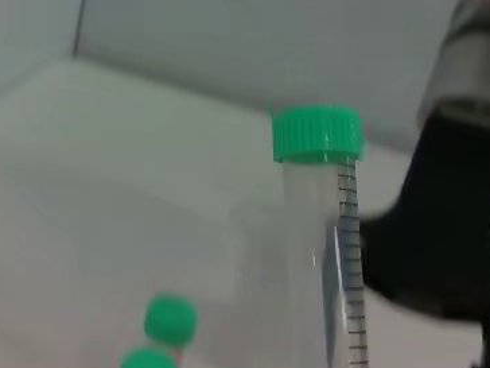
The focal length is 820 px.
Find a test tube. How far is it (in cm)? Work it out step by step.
Pixel: (172, 316)
Endpoints: (147, 309), (193, 337)
Size in pixels = sqrt((193 - 147)**2 + (337 - 309)**2) = 54 px
Actual size ~ 2.1 cm
Distance = focal length * actual size / size in pixels = 820 * 2.1 / 54 = 31.9 cm
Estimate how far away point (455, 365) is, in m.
0.538
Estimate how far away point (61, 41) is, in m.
0.876
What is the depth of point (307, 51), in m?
0.838
